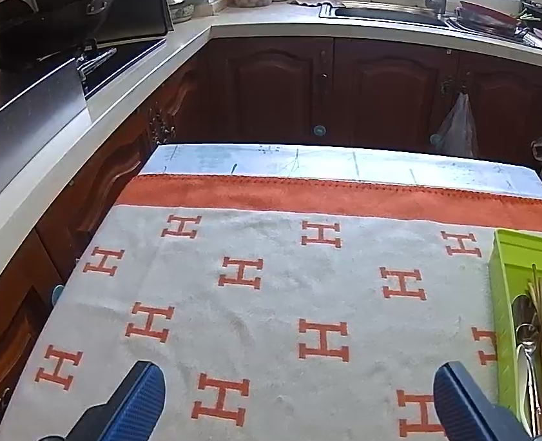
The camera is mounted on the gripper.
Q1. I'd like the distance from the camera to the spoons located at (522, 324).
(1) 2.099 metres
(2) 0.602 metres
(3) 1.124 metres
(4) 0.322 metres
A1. (4) 0.322 metres

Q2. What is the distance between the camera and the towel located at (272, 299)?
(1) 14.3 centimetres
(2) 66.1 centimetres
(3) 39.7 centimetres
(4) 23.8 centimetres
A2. (3) 39.7 centimetres

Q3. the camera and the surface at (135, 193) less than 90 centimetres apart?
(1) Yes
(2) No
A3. (1) Yes

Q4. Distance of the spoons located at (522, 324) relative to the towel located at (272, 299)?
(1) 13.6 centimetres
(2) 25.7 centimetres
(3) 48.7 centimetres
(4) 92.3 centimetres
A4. (2) 25.7 centimetres

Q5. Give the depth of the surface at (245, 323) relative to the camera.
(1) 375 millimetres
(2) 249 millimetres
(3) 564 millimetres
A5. (1) 375 millimetres

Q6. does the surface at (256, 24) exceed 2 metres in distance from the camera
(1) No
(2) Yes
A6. (1) No

